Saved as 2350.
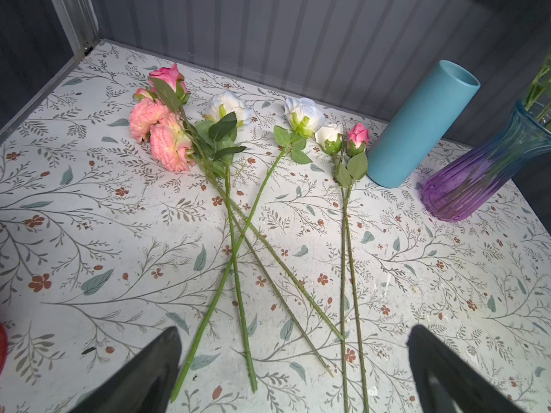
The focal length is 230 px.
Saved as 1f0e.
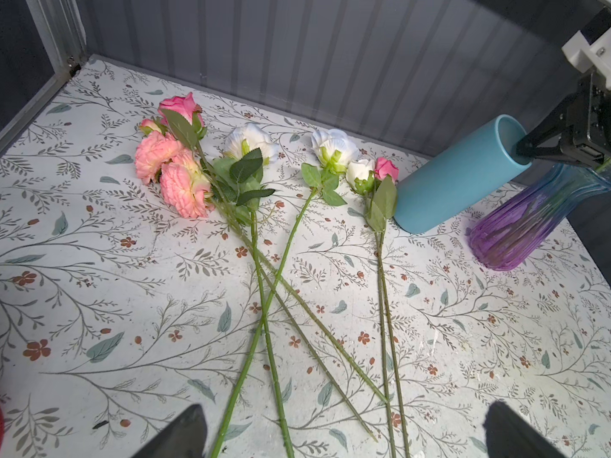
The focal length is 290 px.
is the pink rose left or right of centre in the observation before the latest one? left
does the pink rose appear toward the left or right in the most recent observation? left
